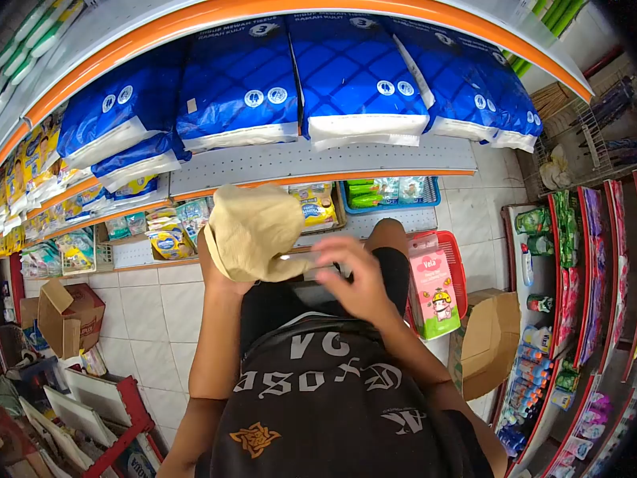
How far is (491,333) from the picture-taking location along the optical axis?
43.74 inches

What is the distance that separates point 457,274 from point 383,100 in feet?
2.890

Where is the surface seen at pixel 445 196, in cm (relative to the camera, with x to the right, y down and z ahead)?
(67.8, -22.2, 115.8)

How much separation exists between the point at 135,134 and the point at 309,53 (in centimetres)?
24.0

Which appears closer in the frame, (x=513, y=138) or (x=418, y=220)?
(x=513, y=138)

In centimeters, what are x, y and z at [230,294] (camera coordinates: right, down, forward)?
(-11.3, 7.2, 29.4)

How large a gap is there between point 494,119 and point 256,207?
39.8 centimetres

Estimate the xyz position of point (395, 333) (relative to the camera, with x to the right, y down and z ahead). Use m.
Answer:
(0.120, 0.144, 0.344)

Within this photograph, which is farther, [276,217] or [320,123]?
[276,217]

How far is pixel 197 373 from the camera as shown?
0.306 m

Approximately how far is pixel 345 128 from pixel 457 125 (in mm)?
176

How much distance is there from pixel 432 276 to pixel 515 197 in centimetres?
106.2

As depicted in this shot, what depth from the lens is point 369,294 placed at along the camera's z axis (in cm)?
31.9

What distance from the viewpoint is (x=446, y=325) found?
0.774 m

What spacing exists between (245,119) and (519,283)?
1.563 m

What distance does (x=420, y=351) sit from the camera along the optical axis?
14.06 inches

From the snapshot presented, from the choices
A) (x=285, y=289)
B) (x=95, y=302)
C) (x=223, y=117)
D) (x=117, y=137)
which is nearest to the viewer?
(x=117, y=137)

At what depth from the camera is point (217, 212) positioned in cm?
24.7

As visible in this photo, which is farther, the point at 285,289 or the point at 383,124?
the point at 285,289

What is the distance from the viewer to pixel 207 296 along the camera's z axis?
291 mm

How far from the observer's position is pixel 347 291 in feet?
1.040

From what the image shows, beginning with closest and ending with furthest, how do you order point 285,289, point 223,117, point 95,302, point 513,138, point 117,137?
point 117,137, point 223,117, point 513,138, point 285,289, point 95,302

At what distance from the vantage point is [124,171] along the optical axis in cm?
26.1
